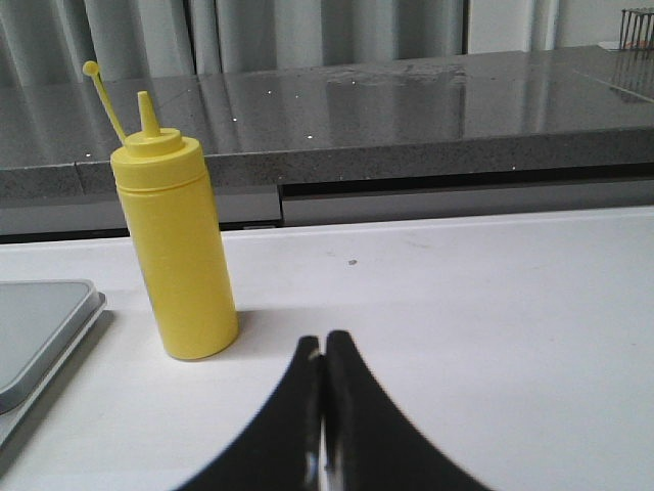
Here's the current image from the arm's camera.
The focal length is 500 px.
the surface at (600, 220) z-depth:
55.4 cm.
the surface at (130, 35) distance to camera:
113.3 cm.
the surface at (387, 197) camera range:
59.6 cm.
depth order the surface at (325, 231) vs the surface at (582, 339) - farther:
The surface at (325, 231).
